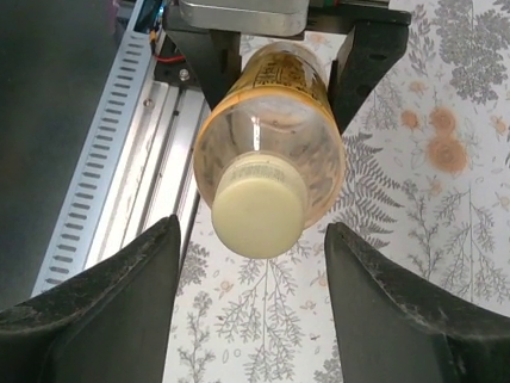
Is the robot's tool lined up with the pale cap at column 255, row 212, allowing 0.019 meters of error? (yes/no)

Yes

